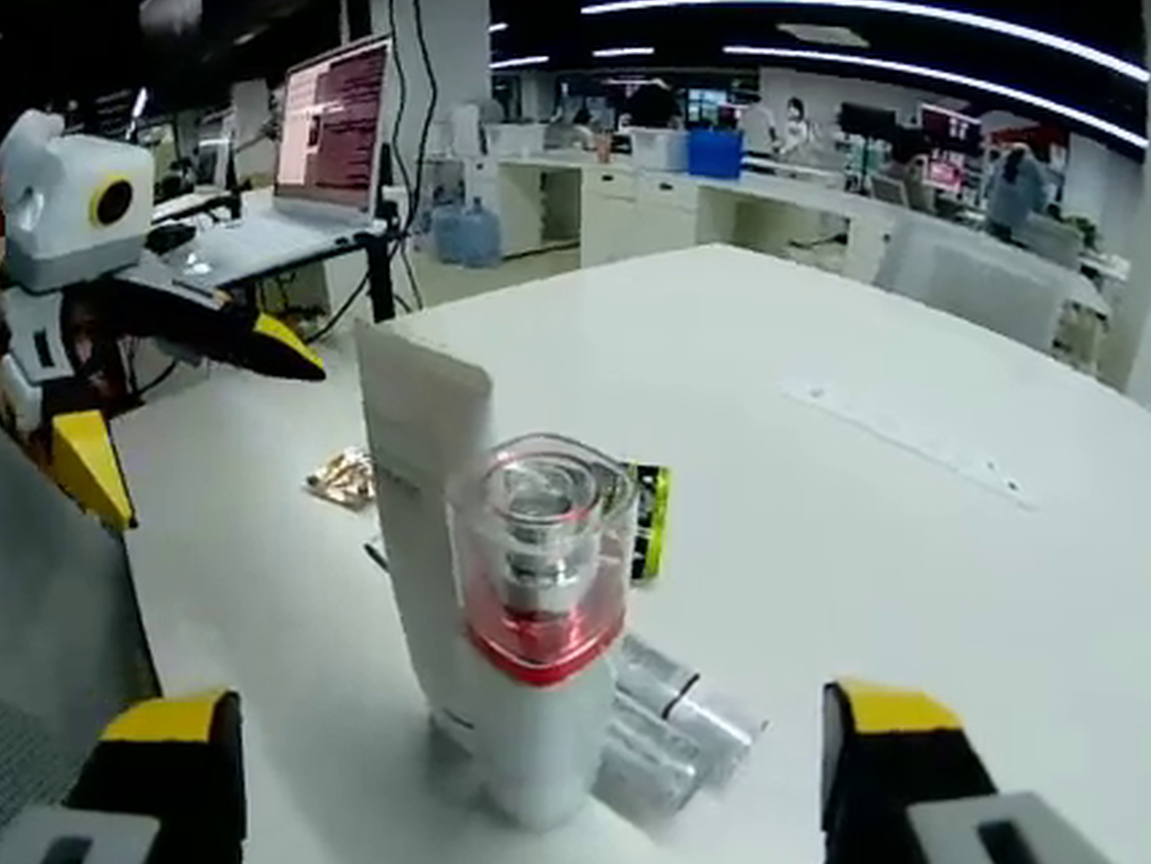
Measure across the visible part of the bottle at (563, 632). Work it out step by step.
Real size ≈ 4.2 cm
Edge pixels: (463, 632), (622, 632)
Size in the image = 622 − 463 = 159 px
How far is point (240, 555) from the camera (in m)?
0.336
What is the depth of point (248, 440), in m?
0.463
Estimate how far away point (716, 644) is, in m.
0.277
